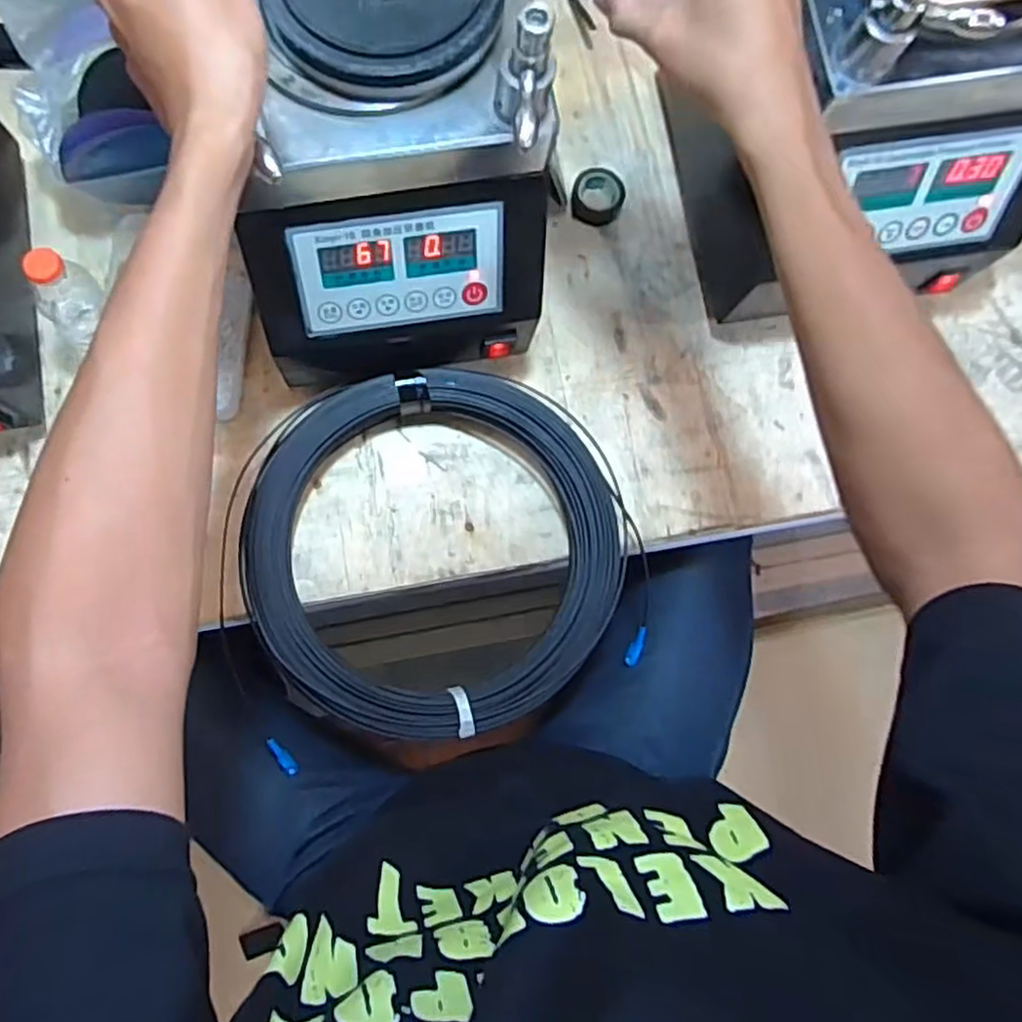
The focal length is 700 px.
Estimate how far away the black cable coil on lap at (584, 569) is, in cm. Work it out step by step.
Endpoints: (239, 555), (626, 555)
Real span: about 33.4 cm
Span in pixels = 626 - 239 = 387 px
Distance = focal length * real span / span in pixels = 700 * 33.4 / 387 = 60.4 cm
